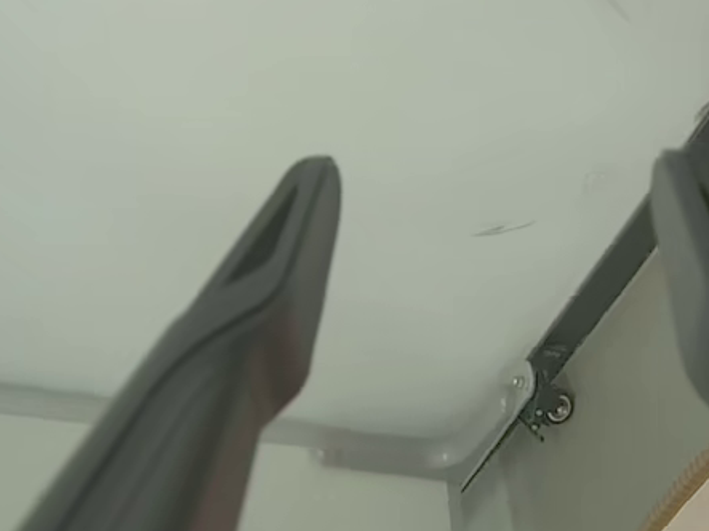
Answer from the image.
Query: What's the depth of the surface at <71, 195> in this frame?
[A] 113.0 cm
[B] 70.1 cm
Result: B
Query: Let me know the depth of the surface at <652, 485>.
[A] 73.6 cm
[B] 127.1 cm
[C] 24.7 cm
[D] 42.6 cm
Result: A
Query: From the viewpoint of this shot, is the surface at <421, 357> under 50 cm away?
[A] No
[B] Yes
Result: A
